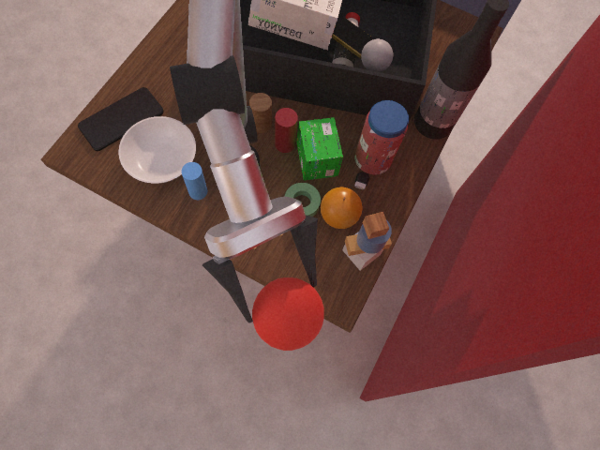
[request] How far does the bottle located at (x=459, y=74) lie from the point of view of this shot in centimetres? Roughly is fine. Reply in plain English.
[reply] 79 cm.
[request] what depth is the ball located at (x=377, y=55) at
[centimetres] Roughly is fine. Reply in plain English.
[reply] It's about 88 cm away.
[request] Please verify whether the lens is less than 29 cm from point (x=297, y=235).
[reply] no
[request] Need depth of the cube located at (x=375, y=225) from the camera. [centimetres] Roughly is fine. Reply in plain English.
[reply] Maybe 74 cm.
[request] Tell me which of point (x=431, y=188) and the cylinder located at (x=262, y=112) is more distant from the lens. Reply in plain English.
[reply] It's point (x=431, y=188).
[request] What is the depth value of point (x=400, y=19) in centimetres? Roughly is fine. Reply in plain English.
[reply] Its depth is about 107 cm.
